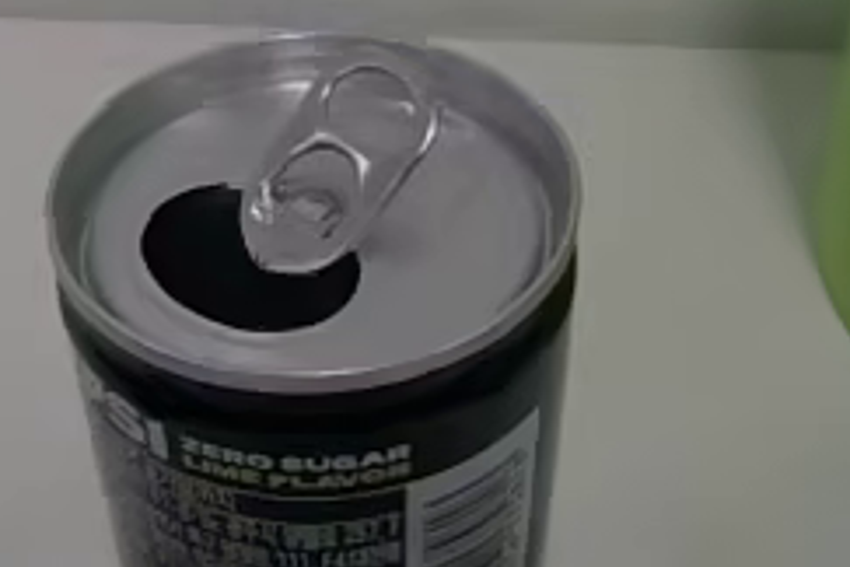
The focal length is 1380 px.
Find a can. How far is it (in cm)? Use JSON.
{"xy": [320, 463], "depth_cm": 12.2}
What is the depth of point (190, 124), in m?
0.145
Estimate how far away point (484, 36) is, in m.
0.351
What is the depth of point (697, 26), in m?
0.344
